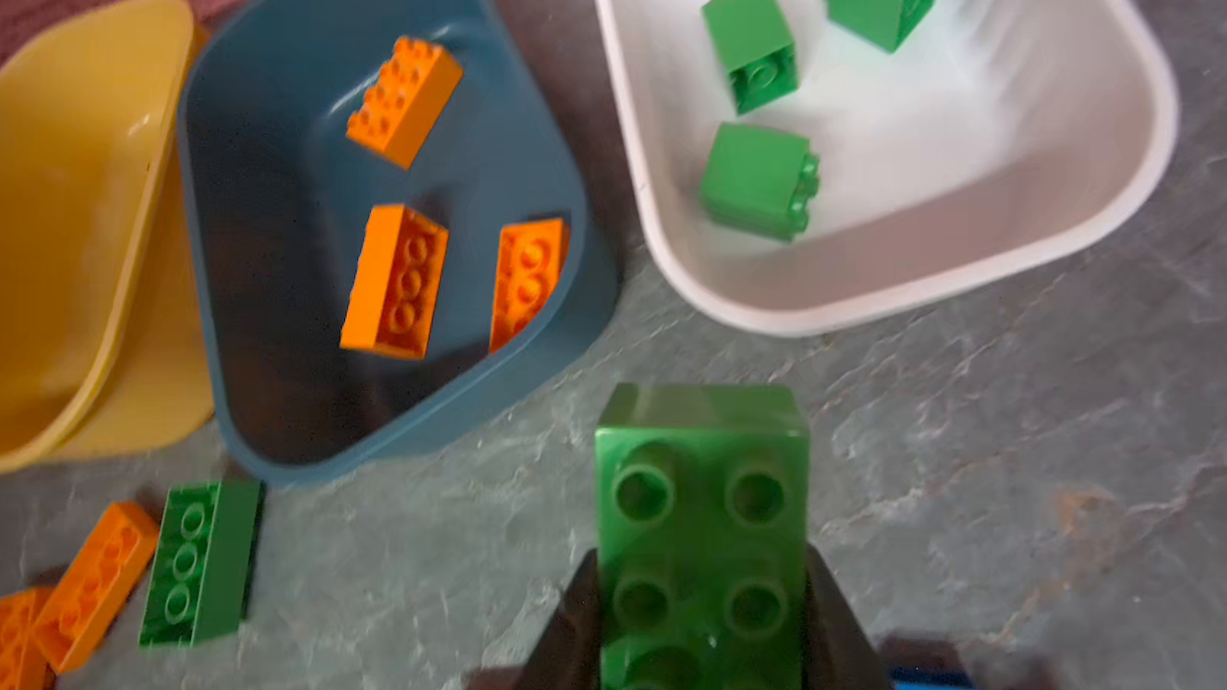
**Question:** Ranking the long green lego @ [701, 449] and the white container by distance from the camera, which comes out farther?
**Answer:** The white container.

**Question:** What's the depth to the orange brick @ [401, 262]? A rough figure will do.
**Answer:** About 248 mm.

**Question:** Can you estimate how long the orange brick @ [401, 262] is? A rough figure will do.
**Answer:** About 66 mm.

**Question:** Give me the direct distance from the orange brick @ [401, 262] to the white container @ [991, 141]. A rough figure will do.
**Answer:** About 273 mm.

